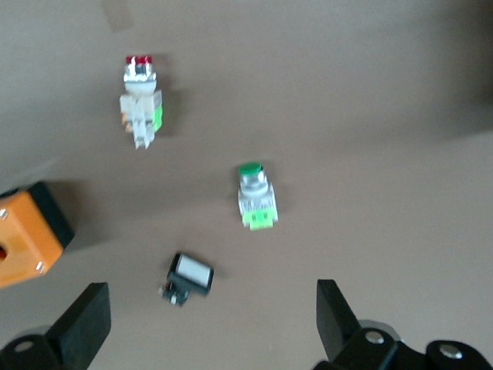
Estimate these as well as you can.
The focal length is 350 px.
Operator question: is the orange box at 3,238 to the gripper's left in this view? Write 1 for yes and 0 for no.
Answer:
1
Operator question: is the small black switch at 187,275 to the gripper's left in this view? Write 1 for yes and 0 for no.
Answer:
1
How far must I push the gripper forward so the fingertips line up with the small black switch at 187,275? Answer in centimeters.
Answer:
21.5 cm
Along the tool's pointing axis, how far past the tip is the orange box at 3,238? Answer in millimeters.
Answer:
162 mm
